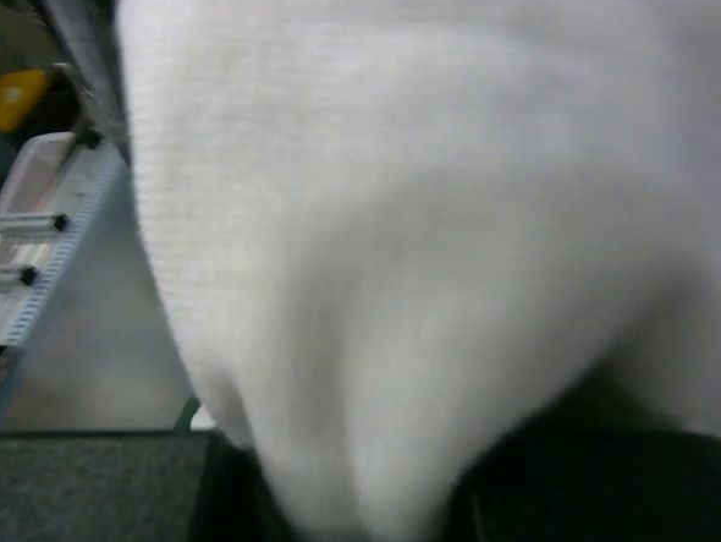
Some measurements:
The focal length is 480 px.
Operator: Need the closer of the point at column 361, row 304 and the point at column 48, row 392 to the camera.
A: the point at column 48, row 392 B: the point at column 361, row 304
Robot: B: the point at column 361, row 304
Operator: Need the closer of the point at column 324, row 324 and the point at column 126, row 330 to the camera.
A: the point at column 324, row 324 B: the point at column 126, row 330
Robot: A: the point at column 324, row 324
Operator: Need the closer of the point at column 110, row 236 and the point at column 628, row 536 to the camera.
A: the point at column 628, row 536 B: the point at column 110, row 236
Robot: A: the point at column 628, row 536
